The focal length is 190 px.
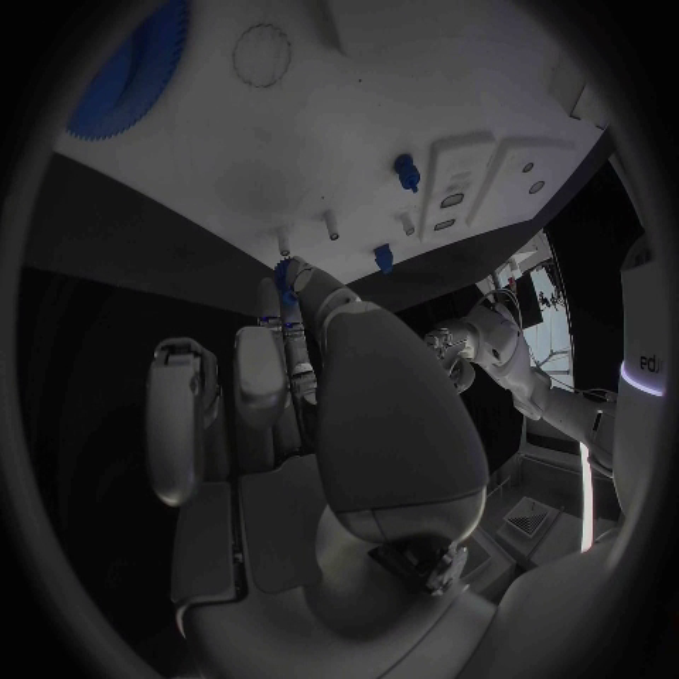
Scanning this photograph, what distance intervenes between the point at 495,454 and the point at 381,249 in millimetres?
1629

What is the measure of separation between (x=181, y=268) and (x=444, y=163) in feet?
0.712

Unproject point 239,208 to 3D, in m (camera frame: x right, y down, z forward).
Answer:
(-0.062, -0.069, 0.107)

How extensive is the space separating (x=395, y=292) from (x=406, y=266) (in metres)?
0.116

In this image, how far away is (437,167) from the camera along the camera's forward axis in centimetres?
10.1

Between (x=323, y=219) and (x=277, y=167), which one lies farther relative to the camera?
(x=323, y=219)

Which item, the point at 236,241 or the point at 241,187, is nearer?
the point at 241,187

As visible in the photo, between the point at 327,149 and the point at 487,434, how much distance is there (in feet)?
5.415

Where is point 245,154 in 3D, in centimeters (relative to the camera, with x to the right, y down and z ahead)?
(-4.6, -7.7, 7.6)

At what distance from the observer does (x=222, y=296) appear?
202 mm

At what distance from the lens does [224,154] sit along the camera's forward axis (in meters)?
0.071

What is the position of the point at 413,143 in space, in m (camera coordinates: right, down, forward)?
(0.050, -0.099, 0.091)

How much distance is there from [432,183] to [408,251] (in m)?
0.117

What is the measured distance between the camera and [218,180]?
0.082 m

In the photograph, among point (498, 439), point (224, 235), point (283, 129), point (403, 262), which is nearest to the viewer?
point (283, 129)

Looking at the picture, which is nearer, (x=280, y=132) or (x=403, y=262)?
(x=280, y=132)

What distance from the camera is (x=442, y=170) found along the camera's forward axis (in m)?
0.104

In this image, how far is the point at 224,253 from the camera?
141 millimetres

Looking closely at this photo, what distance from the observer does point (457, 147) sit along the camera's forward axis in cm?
8.6

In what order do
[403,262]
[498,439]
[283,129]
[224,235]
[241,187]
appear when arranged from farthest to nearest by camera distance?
[498,439], [403,262], [224,235], [241,187], [283,129]

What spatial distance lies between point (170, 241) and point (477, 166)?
23.3 cm

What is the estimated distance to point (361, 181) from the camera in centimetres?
11.6

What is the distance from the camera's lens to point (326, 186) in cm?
11.3
